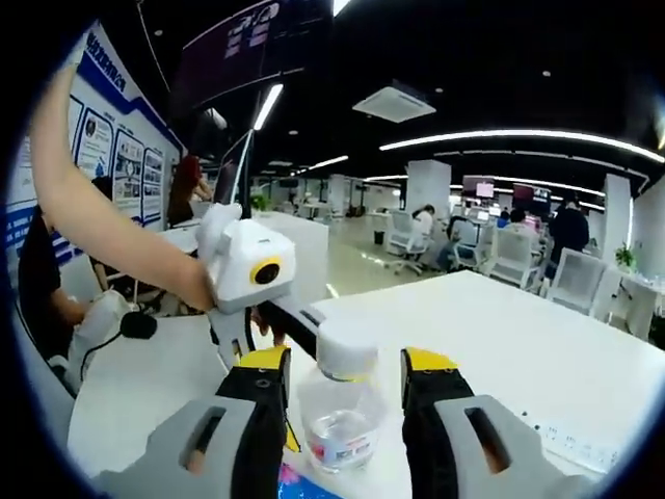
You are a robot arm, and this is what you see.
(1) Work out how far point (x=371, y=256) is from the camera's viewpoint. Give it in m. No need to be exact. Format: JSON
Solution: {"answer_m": 4.05}
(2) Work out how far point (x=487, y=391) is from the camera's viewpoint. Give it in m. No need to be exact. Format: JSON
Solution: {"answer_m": 0.22}
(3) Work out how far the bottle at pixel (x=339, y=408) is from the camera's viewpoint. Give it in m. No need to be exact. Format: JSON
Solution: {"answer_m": 0.10}
